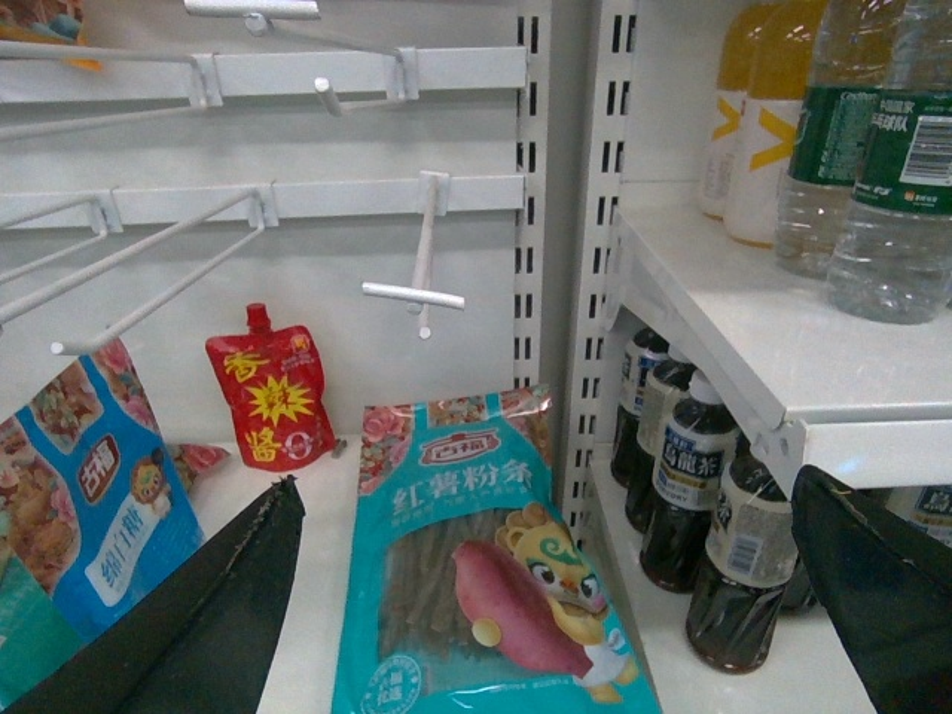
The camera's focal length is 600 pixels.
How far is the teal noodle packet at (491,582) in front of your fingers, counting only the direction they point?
About 208 mm.
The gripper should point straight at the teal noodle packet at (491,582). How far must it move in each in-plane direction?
6 mm left / 268 mm down.
